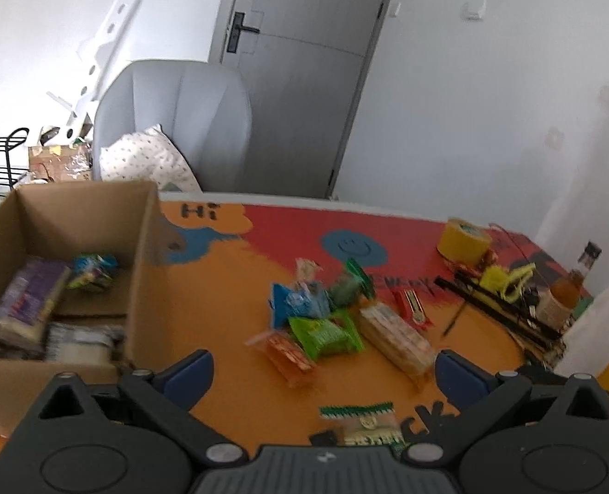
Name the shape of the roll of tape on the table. Round, like a ring
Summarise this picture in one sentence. A gripper faces a colourful tabletop with a pile of small wrapped packets in the middle, an open cardboard box on the left and assorted items on the right.
Work out how far the point at [562, 38] is from the camera's viewpoint. Report lengths in cm. Digits only. 59.2
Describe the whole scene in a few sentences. Several brightly wrapped packets lie on an orange and red table surface, with an open cardboard box holding more packets to the left. A roll of yellow tape, a bottle and some dark stick-like items are gathered on the right. Behind the table are a grey chair with a patterned cushion, a closed grey door and a pale wall.
